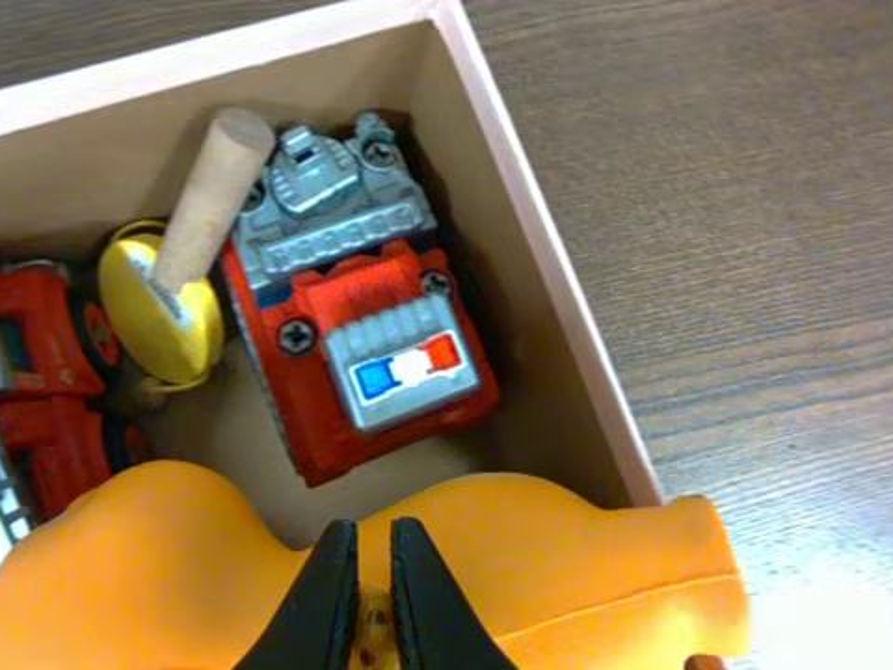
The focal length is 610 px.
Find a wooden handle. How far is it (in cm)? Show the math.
Location: (240, 138)
Opposite edges: (184, 188), (234, 213)
Size in the image = √((234 - 184)² + (213 - 188)²) = 56 px
Physical size ≈ 1.4 cm
Distance from the camera = focal length · physical size / size in the image = 610 · 1.4 / 56 = 15.2 cm
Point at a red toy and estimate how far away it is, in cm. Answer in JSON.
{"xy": [373, 281], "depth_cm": 15.7}
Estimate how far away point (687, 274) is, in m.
0.243
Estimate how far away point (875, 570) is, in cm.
22.8
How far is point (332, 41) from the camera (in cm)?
14.1
